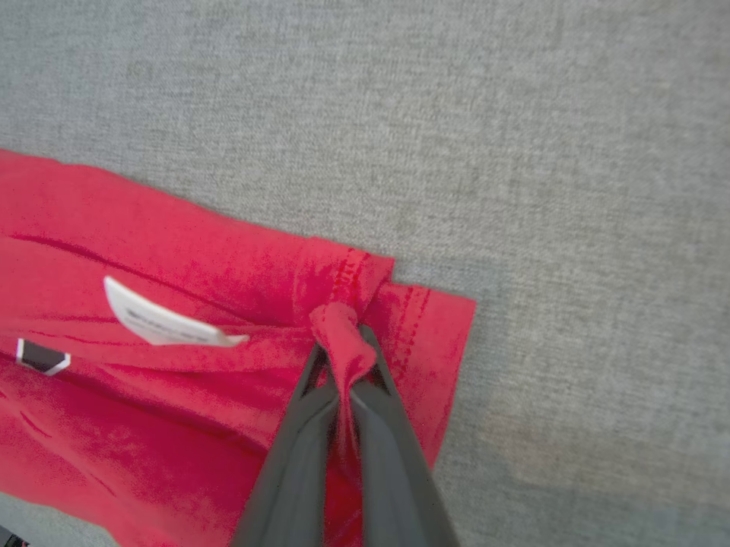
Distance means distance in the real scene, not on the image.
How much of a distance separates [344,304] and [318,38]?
8.0 cm

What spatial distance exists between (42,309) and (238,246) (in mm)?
81

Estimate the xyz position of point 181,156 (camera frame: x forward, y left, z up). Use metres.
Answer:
(0.121, 0.060, 0.038)

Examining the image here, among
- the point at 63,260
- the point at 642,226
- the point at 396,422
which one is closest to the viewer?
the point at 396,422

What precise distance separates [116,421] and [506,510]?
0.410 feet

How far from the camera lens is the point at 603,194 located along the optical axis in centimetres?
9.7

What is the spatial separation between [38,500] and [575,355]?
189 mm

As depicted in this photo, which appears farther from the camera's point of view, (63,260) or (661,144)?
(63,260)

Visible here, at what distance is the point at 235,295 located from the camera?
11.3 cm

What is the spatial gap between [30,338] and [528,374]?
6.64 inches

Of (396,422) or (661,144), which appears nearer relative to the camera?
(396,422)

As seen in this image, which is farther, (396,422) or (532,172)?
(532,172)

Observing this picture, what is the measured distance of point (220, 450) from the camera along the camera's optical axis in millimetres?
112

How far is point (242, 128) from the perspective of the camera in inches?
4.61

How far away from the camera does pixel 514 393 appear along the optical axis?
3.86 inches

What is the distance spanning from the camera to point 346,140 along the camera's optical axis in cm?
11.0

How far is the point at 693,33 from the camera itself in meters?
0.096

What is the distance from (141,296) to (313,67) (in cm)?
8.9

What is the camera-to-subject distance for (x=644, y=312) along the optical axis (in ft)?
0.310

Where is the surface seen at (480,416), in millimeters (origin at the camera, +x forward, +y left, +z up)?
(99, -31, -38)

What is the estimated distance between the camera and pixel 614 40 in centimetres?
9.9

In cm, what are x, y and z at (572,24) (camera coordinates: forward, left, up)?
(10.1, -5.2, 6.3)

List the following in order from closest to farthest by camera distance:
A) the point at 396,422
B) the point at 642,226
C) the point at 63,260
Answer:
the point at 396,422
the point at 642,226
the point at 63,260
